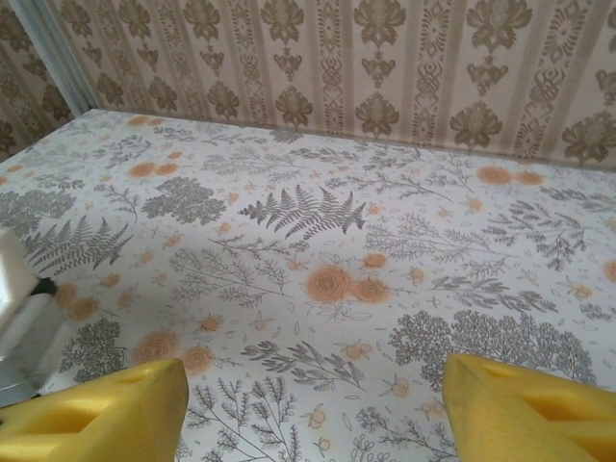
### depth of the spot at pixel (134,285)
From the lens, the spot at pixel (134,285) is about 40.2 centimeters away.

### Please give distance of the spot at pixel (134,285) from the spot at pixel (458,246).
The straight-line distance between the spot at pixel (134,285) and the spot at pixel (458,246) is 34.8 centimeters.

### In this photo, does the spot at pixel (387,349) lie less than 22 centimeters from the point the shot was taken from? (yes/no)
no

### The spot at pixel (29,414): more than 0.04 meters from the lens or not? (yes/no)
yes

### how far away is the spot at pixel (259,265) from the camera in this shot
In camera coordinates, the spot at pixel (259,265) has a depth of 40.5 centimeters.

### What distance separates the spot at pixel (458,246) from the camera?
The spot at pixel (458,246) has a depth from the camera of 39.6 centimeters.

